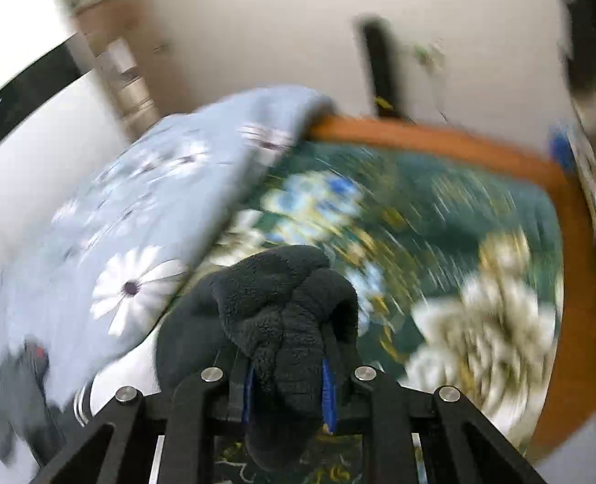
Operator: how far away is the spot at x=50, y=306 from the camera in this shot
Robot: Approx. 53.9 cm
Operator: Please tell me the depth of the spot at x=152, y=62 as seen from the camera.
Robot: Approx. 194.4 cm
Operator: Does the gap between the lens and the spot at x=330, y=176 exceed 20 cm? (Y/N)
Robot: Y
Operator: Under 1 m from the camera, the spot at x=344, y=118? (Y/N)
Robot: Y
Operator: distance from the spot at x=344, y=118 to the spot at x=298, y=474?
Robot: Approx. 76.9 cm
